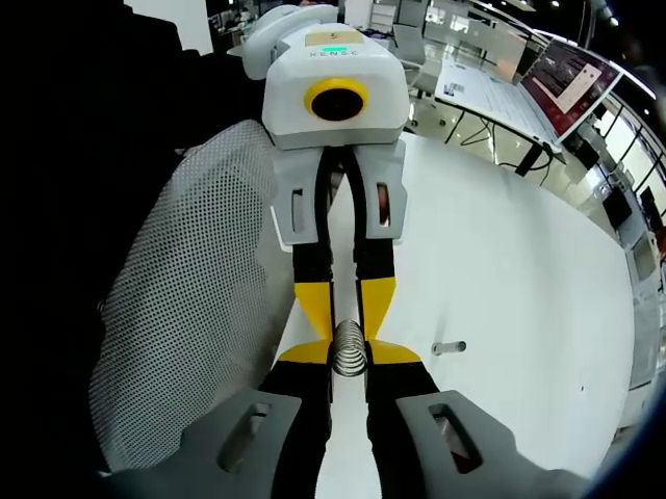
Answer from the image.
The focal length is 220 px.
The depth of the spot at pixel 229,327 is 19.4cm.
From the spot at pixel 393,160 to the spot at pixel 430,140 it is 38.1cm.
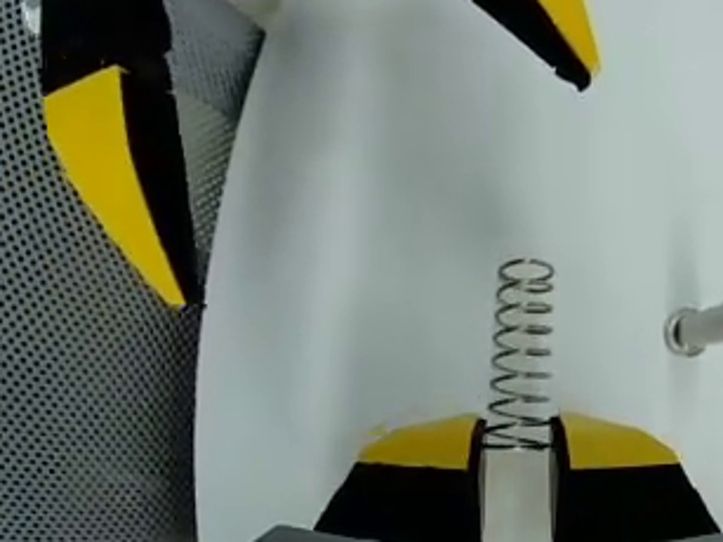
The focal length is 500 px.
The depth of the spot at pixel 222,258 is 20.2cm.
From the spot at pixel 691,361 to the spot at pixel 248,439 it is 16.3cm.
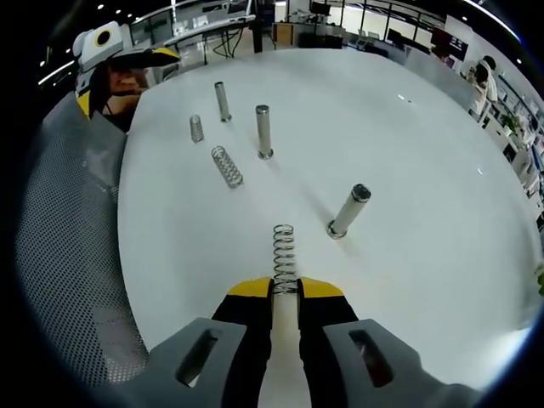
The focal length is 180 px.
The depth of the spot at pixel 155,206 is 15.7cm.
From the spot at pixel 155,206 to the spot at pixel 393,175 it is 26.6cm.
